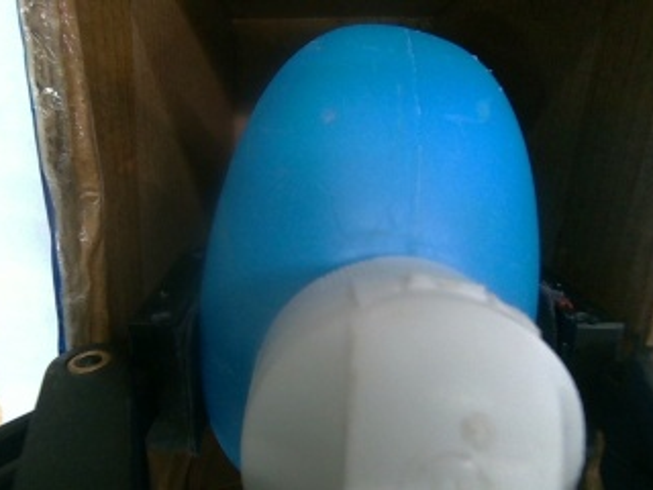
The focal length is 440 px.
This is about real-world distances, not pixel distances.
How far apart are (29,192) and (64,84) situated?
0.202m

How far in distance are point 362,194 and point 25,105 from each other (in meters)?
0.222

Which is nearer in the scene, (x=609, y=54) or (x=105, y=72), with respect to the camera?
(x=105, y=72)

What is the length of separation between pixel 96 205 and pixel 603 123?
0.093 meters

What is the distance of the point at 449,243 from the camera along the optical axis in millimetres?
71

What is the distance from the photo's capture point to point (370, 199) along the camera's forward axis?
69 millimetres

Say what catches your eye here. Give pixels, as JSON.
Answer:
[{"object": "white cap", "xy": [411, 372]}]

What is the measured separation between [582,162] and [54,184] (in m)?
0.090

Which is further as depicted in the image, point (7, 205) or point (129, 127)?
point (7, 205)

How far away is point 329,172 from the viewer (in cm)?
7.0

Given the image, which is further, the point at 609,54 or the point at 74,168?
the point at 609,54

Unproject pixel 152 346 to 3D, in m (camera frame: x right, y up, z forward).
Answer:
(-0.029, -0.017, 0.072)

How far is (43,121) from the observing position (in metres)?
0.063

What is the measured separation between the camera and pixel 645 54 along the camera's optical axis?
7.8 cm

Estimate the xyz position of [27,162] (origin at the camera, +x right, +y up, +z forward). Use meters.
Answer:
(-0.155, 0.043, 0.221)

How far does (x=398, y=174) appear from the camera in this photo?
2.77 inches

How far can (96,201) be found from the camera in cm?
6.1

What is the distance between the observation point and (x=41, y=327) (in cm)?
24.2
